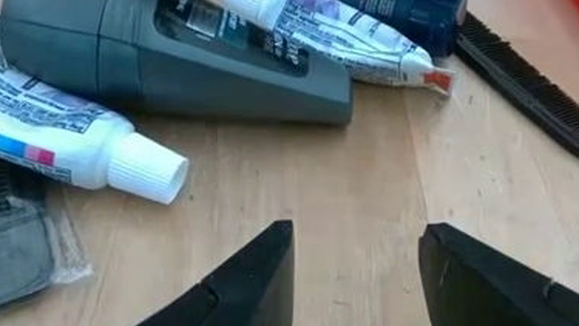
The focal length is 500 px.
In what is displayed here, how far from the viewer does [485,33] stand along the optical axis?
230 millimetres

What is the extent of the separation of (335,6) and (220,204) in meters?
0.09

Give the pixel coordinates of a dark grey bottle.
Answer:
(165,44)

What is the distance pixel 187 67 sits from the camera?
0.15m

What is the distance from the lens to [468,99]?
205 millimetres

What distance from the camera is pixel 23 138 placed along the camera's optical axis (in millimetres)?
140

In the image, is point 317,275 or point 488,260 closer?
point 488,260

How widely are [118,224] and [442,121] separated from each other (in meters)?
0.12

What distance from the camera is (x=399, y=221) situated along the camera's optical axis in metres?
0.16

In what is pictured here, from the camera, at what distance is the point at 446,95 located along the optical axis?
0.668ft

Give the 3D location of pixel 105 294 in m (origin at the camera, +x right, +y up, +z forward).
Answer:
(-0.047, -0.034, 0.133)

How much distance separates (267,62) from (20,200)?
0.08 meters

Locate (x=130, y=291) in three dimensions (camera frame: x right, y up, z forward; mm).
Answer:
(-42, -34, 134)

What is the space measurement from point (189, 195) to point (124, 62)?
4.4 centimetres

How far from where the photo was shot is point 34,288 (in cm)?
13.0

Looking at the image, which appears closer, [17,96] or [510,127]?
[17,96]

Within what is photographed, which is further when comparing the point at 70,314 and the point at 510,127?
the point at 510,127

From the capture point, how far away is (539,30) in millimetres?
249

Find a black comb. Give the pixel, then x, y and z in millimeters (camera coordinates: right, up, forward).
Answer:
(536,105), at (100, 23, 199)
